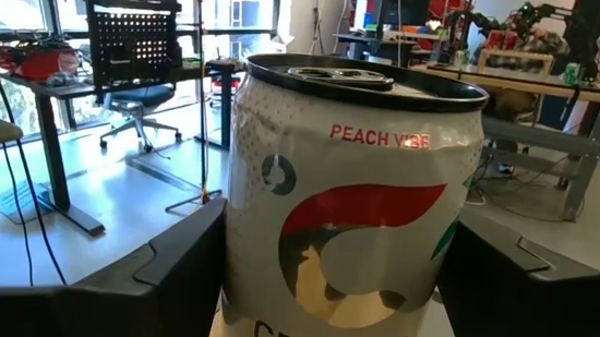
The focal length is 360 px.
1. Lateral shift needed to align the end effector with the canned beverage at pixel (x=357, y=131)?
right by 0.3 centimetres
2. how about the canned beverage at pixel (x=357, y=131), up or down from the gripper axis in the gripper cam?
up
